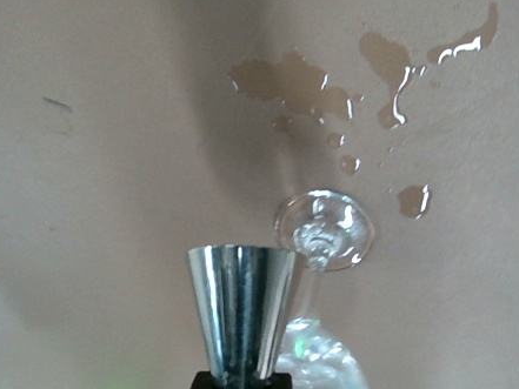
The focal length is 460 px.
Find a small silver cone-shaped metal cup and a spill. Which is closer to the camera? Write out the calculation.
Small silver cone-shaped metal cup: at (245, 283), depth ≈ 14.0 cm
Spill: at (414, 199), depth ≈ 28.7 cm
Comparison: 14.0 < 28.7
Answer: small silver cone-shaped metal cup
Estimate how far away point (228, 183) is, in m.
0.310
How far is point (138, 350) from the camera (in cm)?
46.9
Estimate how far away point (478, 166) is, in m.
0.264
